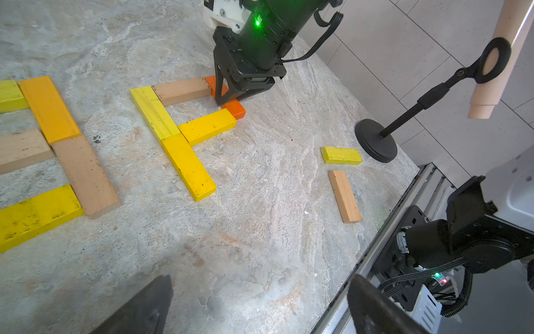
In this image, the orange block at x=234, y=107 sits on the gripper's left.
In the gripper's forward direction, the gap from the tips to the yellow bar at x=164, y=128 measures 191 mm.
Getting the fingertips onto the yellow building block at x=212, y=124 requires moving 72 mm to the left, 23 mm up and 225 mm forward.
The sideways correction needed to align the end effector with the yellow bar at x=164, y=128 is 129 mm to the left.
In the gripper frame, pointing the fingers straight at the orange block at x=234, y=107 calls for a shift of 42 mm to the left and 40 mm up.
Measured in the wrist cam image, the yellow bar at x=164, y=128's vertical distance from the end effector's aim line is 26 mm up.
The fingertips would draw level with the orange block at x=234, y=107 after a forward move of 271 mm.
